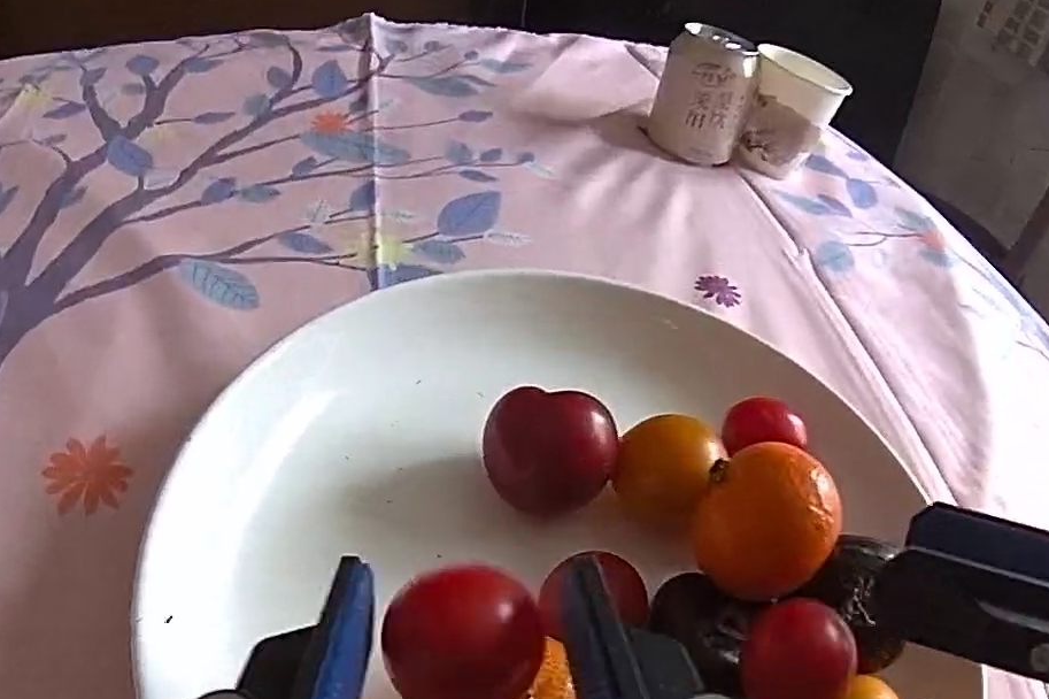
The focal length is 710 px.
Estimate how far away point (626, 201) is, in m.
0.40
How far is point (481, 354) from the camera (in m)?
0.26
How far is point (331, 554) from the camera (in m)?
0.20
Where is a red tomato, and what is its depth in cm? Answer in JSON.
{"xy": [461, 657], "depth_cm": 10.9}
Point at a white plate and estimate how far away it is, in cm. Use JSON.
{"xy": [303, 431], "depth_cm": 21.7}
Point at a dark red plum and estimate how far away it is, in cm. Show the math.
Position in the image: (548, 446)
Edge pixels: (481, 447), (616, 460)
Apparent size = √((616 - 481)² + (460 - 447)²) = 136 px
True size ≈ 4.1 cm
Depth = focal length · true size / apparent size = 710 · 4.1 / 136 = 21.4 cm
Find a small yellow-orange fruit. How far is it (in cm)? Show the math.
Position in the image: (663, 459)
Edge pixels: (635, 516), (691, 416)
Apparent size = √((691 - 635)² + (516 - 416)²) = 115 px
True size ≈ 3.6 cm
Depth = focal length · true size / apparent size = 710 · 3.6 / 115 = 22.2 cm
